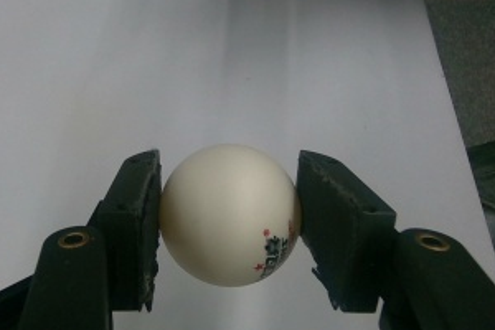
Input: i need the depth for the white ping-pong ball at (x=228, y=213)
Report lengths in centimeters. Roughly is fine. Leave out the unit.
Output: 7
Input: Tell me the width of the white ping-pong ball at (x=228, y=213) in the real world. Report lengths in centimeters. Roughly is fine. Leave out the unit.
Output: 3
